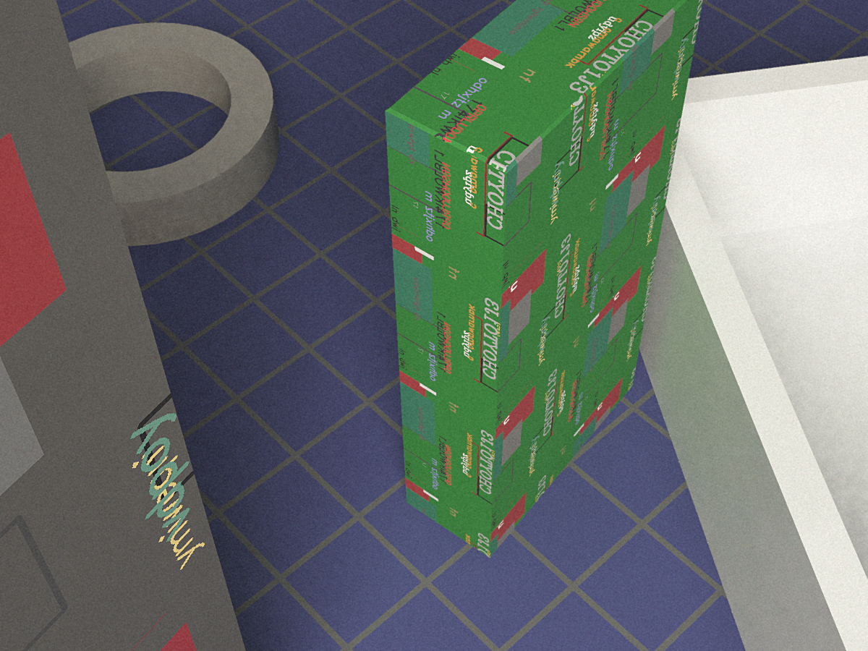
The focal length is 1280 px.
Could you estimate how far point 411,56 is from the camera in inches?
22.70

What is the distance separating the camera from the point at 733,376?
0.369 meters

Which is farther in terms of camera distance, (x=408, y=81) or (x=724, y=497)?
(x=408, y=81)

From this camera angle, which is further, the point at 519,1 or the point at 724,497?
the point at 724,497

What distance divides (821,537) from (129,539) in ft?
0.620

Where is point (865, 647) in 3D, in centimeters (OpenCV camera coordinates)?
(10.6, 7.9, 31.4)

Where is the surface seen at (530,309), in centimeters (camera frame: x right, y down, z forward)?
(2.5, -0.4, 33.4)

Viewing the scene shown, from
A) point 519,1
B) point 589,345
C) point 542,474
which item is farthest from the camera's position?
point 542,474

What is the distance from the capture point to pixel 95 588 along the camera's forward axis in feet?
0.743

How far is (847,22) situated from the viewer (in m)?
0.589

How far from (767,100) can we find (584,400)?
0.420 ft

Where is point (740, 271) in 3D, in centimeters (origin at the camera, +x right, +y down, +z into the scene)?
(11.7, -2.1, 48.9)

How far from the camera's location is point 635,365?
1.468ft

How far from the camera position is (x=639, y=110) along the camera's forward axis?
329mm

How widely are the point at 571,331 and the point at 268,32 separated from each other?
282 millimetres

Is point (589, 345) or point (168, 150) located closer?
point (589, 345)

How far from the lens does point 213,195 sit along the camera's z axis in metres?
0.500

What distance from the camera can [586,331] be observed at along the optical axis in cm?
38.3

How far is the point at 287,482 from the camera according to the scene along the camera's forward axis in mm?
435

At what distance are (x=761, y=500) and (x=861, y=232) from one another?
18.1 centimetres

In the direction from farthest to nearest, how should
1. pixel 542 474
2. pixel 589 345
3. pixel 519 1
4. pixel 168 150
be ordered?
pixel 168 150
pixel 542 474
pixel 589 345
pixel 519 1

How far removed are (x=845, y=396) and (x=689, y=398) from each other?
0.072 meters

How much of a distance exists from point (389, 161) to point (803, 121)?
212 millimetres
